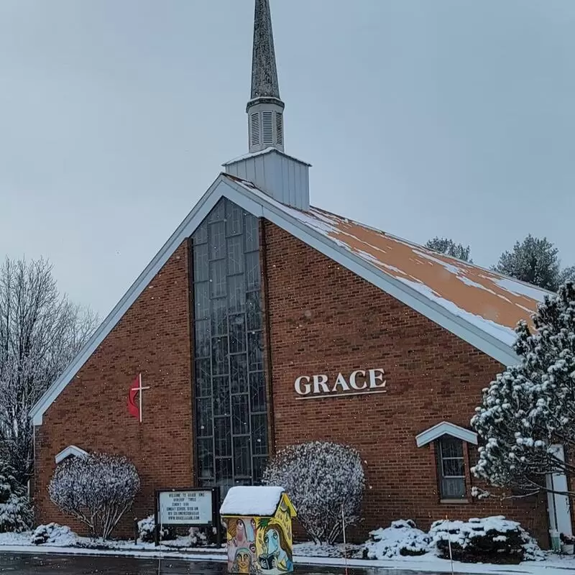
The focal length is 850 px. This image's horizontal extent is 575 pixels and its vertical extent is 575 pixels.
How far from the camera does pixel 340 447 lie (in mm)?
19203

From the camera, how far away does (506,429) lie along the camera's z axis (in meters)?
14.4

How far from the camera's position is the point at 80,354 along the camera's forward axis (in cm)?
2481

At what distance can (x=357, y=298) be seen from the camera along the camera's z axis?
2008 centimetres

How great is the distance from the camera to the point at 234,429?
71.5 ft

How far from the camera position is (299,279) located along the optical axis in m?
21.2

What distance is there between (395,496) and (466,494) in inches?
66.7

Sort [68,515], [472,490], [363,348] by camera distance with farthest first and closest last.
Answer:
[68,515] > [363,348] > [472,490]

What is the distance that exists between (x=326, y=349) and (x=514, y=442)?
674 centimetres

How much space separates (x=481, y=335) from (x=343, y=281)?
12.9ft

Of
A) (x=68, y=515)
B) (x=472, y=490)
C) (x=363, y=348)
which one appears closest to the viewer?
(x=472, y=490)

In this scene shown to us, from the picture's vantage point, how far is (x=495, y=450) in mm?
14352

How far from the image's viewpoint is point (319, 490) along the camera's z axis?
707 inches

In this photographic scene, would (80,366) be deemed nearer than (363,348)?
No

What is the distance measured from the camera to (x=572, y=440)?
14094 mm

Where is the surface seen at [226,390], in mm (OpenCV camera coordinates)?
(-1603, 2690, 22125)

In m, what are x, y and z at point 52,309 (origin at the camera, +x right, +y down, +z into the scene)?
(-10.70, 1.00, 38.69)

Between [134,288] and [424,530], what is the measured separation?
10890 millimetres

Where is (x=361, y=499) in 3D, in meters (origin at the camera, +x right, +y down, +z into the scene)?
(1.62, 4.66, 18.69)

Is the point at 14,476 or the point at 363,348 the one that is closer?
the point at 363,348

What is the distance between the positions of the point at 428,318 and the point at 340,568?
19.0ft

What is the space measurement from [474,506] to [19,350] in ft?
81.9

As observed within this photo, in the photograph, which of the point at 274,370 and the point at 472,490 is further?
the point at 274,370
